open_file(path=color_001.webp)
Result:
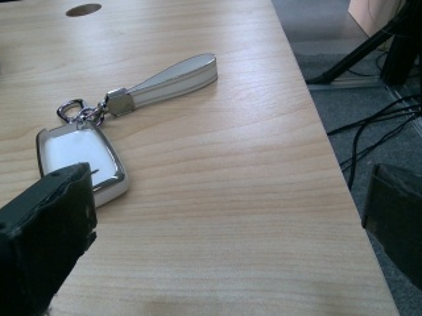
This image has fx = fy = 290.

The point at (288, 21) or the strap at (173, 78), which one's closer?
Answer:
the strap at (173, 78)
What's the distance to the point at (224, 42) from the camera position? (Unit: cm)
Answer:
roughly 27.4 centimetres
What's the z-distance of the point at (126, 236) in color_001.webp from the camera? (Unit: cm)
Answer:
roughly 13.8 centimetres
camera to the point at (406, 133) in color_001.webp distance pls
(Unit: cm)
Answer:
roughly 106.9 centimetres
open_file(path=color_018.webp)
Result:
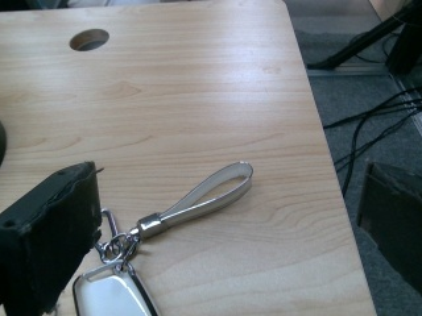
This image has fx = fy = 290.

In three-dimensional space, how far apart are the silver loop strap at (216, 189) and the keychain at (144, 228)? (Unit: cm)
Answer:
roughly 6.1 centimetres
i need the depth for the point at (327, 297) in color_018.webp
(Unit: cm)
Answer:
roughly 17.1 centimetres
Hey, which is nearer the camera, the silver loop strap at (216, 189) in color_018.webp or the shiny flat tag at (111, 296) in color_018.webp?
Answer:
the shiny flat tag
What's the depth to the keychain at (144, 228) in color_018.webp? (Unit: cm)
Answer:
roughly 18.6 centimetres
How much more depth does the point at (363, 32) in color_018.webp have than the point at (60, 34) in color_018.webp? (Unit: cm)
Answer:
roughly 109.3 centimetres
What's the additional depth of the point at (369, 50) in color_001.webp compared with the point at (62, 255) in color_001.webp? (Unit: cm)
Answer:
roughly 113.5 centimetres
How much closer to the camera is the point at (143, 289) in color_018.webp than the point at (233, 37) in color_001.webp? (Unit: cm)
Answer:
11.3 centimetres
